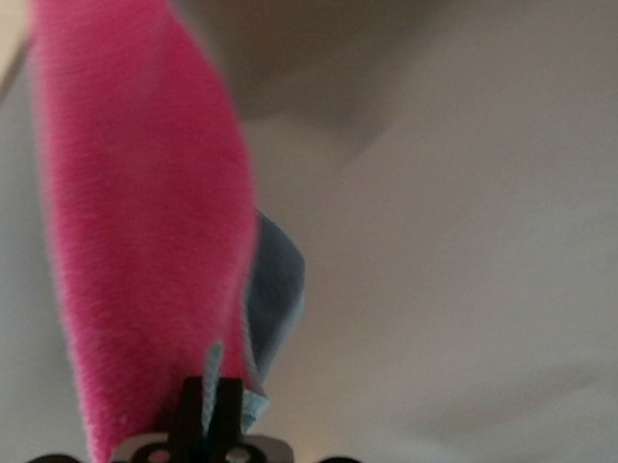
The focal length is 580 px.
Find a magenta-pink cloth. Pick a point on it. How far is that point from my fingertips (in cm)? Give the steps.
Where the fingertips would meet: at (216, 412), depth ≈ 16.4 cm
Magenta-pink cloth: at (149, 197), depth ≈ 18.2 cm
Forward = object depth - fingertip depth = 18.2 - 16.4 = 1.8 cm
Right of the fingertips ≈ -2.2 cm
Down from the fingertips ≈ -6.1 cm
Total distance = sqrt(forward^2 + right^2 + down^2) = sqrt(1.8^2 + (-2.2)^2 + (-6.1)^2) = 6.7 cm
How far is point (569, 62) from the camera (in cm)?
29.6
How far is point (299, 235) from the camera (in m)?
0.396
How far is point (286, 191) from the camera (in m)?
0.369
